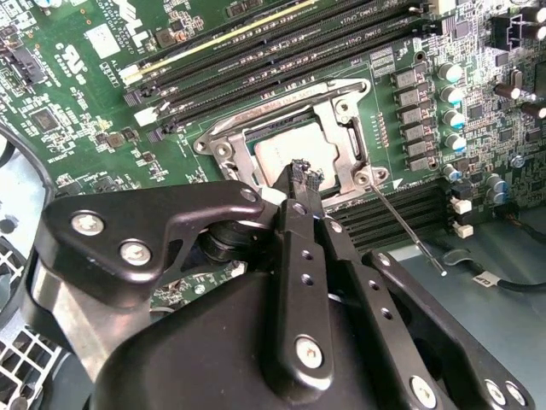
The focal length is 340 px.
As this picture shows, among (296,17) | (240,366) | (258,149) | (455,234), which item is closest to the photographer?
(240,366)

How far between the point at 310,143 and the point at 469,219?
0.111 m

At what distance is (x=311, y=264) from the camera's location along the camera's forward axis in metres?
0.093

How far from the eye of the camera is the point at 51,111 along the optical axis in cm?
18.1

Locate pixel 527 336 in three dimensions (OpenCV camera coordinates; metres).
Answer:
(0.129, 0.067, 0.168)

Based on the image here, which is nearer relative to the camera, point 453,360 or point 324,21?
point 453,360

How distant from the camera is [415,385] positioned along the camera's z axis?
2.63 inches

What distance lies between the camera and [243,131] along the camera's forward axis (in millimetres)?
184

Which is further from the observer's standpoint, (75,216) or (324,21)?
(324,21)

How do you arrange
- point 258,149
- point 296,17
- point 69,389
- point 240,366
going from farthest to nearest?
1. point 69,389
2. point 258,149
3. point 296,17
4. point 240,366

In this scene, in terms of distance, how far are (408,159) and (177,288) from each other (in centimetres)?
18.3

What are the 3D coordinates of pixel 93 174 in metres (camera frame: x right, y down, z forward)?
(-0.107, -0.017, 0.201)

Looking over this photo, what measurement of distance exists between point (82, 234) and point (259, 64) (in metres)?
0.128

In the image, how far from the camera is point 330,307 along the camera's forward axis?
9.0 centimetres

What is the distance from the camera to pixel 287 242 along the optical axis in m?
0.099

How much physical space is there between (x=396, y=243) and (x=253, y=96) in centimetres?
14.1

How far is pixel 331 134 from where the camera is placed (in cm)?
18.4

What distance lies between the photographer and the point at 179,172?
7.97 inches

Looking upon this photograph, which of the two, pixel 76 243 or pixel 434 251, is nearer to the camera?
pixel 76 243

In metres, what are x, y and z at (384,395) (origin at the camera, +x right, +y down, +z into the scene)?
(0.023, 0.040, 0.069)

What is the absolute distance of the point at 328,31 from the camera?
16.3 centimetres

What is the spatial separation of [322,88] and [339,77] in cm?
1.0

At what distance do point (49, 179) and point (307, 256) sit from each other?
16.6 cm
